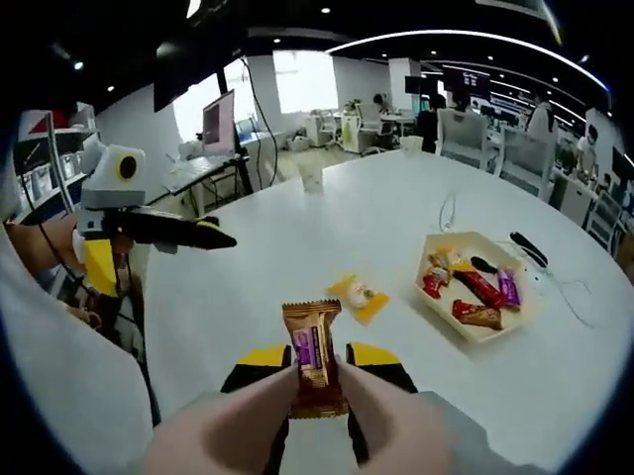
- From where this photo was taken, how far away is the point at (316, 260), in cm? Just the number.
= 34.3
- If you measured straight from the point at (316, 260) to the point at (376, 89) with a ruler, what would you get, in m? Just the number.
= 6.449
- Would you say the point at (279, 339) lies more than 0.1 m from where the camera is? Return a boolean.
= true
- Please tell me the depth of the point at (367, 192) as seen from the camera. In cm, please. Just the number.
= 52.8
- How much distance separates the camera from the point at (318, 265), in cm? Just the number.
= 33.2
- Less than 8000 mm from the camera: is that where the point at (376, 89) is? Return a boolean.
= true
